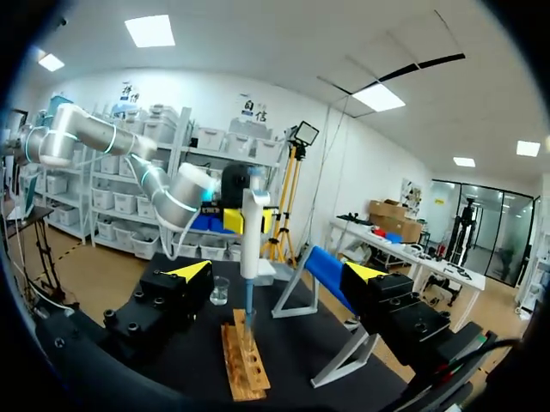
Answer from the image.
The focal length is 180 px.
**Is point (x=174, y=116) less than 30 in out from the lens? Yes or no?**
no

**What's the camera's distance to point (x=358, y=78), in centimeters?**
About 170.2 cm.

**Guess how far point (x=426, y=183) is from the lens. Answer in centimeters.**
That's 417.0 cm.

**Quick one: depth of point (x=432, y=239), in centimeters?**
It's 398.8 cm away.

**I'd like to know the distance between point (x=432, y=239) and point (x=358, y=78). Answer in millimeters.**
That's roughly 5175 mm.

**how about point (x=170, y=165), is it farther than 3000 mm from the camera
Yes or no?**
no

